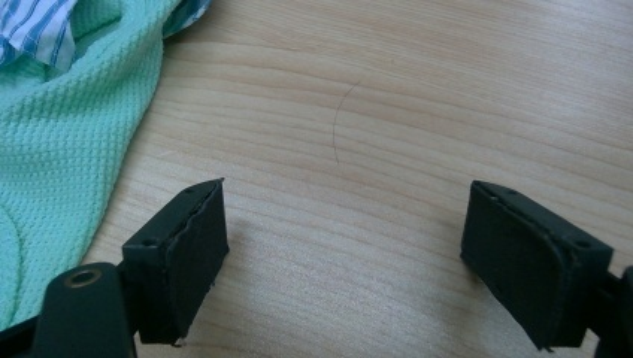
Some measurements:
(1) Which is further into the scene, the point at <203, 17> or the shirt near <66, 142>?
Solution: the point at <203, 17>
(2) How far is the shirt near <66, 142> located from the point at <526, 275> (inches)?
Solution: about 5.4 in
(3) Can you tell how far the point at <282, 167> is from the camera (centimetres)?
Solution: about 11.6 cm
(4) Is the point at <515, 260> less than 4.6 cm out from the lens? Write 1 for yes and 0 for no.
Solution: 0
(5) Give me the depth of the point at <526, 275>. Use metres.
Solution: about 0.066 m
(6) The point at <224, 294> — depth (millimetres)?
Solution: about 95 mm
